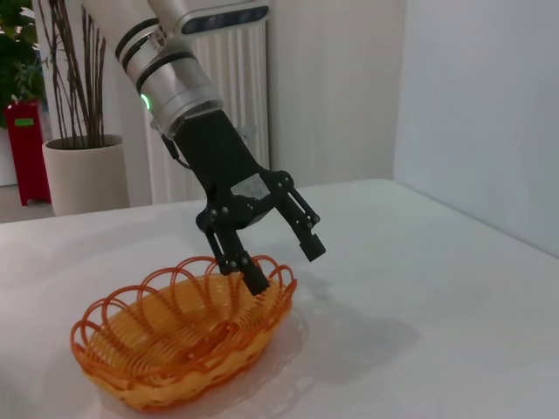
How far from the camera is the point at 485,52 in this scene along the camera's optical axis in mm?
639

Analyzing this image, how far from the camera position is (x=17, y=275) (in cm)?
55.5

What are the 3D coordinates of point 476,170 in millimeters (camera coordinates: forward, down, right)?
(677, -51, 243)

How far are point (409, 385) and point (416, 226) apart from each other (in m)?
0.325

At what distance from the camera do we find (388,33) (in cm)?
117.2

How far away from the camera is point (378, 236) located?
638mm

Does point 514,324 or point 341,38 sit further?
point 341,38

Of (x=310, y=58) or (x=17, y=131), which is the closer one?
(x=310, y=58)

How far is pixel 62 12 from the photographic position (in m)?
1.855

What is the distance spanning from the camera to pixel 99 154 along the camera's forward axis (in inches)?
79.65

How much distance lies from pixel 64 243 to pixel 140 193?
157.9 centimetres

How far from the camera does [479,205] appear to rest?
679mm

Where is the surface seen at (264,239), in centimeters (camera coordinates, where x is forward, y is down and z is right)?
(63.6, 3.5, -2.5)

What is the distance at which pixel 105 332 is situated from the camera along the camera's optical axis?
38.8 centimetres

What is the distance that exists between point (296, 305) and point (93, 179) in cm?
174.5

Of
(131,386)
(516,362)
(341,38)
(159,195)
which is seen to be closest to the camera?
(131,386)

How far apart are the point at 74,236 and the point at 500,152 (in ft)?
1.727

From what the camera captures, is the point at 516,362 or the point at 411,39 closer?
the point at 516,362

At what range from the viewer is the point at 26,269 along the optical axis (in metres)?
0.569

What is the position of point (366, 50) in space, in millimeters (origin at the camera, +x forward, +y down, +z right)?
(1270, -384, 194)

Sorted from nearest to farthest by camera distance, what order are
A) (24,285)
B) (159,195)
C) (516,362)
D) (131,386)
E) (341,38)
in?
1. (131,386)
2. (516,362)
3. (24,285)
4. (341,38)
5. (159,195)

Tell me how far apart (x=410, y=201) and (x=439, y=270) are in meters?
0.235

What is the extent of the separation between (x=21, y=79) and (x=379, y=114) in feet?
7.308
